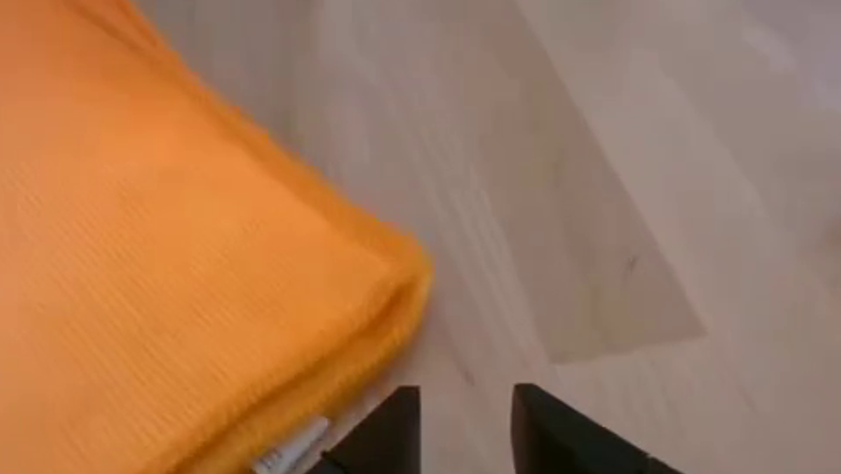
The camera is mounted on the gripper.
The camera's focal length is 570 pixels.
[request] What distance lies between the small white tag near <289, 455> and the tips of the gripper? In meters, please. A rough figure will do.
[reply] Close to 0.05 m.
